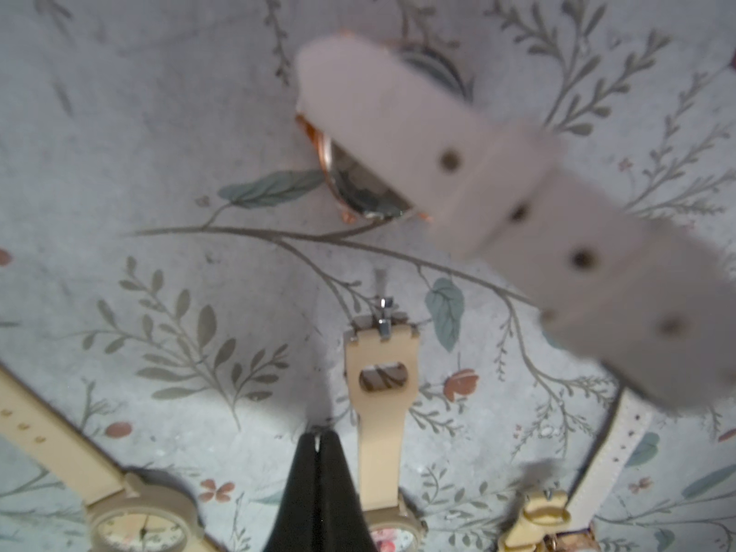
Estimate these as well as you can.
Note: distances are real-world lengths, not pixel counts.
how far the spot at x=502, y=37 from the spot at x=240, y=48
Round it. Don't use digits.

six centimetres

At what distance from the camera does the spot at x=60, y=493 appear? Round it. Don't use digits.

nine centimetres

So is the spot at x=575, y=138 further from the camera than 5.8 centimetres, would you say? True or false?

true

